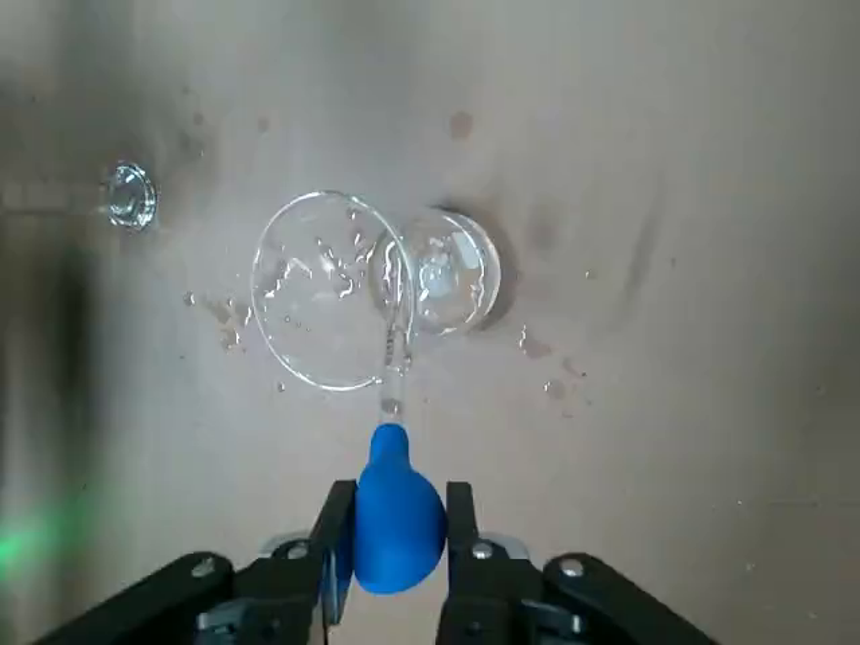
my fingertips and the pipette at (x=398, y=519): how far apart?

23 mm

